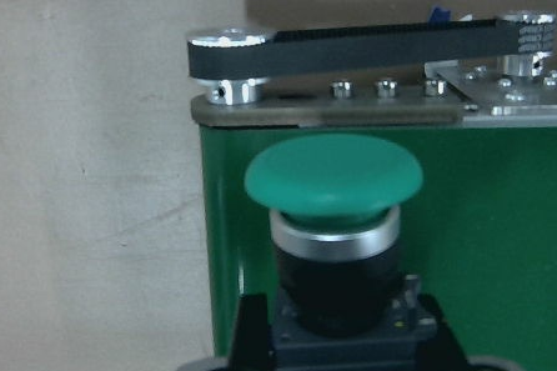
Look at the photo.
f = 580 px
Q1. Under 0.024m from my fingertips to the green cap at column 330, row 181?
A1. no

